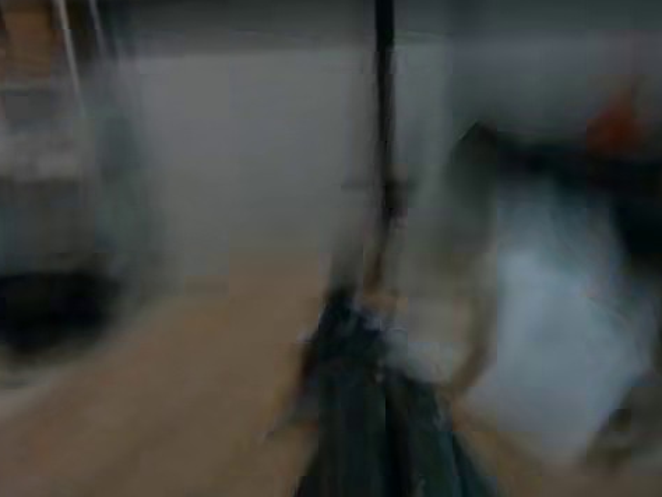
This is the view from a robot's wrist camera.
which one is more distant the spot at pixel (270, 440) or the spot at pixel (312, 468)
Answer:
The spot at pixel (270, 440)
which one is more distant the spot at pixel (356, 415) or the spot at pixel (592, 471)
Answer:
The spot at pixel (592, 471)
I need the actual distance from the spot at pixel (356, 415) to the spot at pixel (362, 418), not the on-screen one. Measure in cm.
Answer:
Roughly 0.1 cm
Please tell me the depth of the spot at pixel (415, 405) as seen from the camera. Measure in cm.
Answer:
Roughly 8.3 cm
Say the depth of the spot at pixel (356, 397). Measure in cm.
Answer:
Roughly 8.9 cm
camera to the spot at pixel (362, 418) distance pls
Measure in cm.
Answer:
Roughly 8.5 cm
